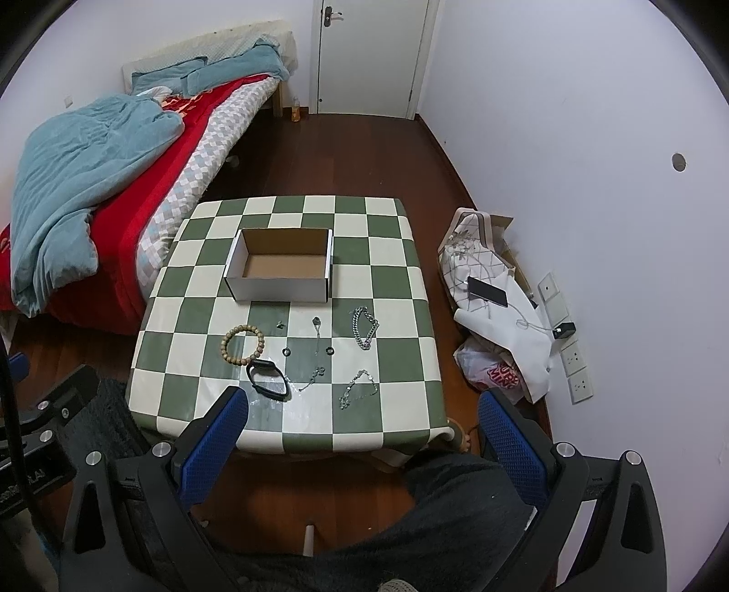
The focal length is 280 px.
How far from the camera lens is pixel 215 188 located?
135.8 centimetres

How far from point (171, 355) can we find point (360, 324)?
35.8cm

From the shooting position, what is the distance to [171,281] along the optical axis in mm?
501

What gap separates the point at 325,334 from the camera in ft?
1.58

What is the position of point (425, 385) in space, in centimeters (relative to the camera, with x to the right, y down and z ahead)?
(10.4, 12.8, 45.0)

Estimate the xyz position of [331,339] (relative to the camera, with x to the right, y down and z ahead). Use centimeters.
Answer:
(-5.4, 5.2, 47.7)

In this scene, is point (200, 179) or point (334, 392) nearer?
point (334, 392)

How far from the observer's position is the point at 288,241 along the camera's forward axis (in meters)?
0.53

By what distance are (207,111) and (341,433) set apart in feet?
4.66

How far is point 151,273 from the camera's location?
1.757 ft

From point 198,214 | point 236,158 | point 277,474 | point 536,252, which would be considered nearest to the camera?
point 198,214

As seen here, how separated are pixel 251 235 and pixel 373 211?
1.003 feet

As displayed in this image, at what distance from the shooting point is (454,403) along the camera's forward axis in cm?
87.9

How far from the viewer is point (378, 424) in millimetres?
409

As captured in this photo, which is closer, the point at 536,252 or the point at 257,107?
the point at 536,252

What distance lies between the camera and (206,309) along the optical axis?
0.48m

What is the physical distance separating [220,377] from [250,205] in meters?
0.45

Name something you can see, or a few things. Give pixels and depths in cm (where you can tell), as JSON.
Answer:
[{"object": "thin chain", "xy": [320, 372]}, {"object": "phone", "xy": [488, 292], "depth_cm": 88.0}, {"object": "green-and-white checkered cloth", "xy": [392, 292], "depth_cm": 54.2}, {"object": "black band", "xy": [268, 381]}, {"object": "thick silver chain", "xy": [365, 328]}, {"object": "wooden bead bracelet", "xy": [243, 343]}]
